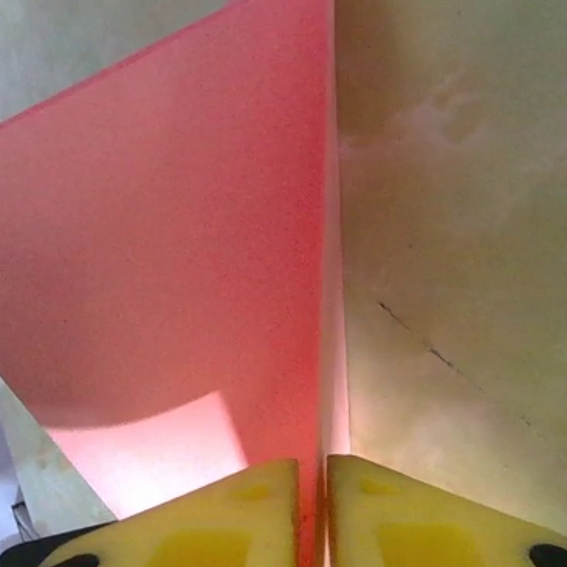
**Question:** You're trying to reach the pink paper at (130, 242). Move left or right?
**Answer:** left

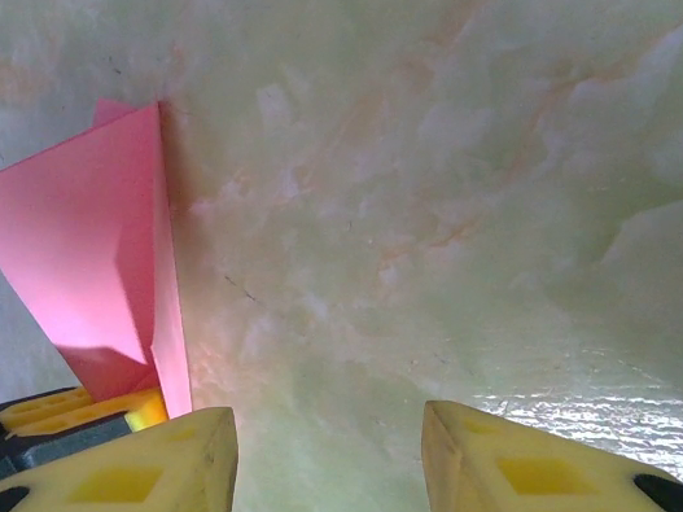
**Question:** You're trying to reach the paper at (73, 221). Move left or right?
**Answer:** left

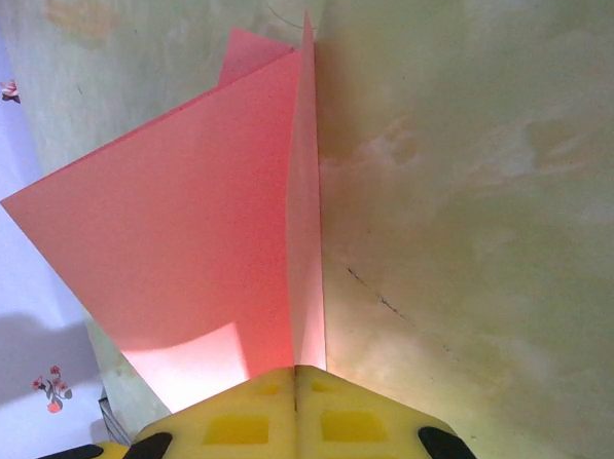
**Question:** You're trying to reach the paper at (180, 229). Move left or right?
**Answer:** left

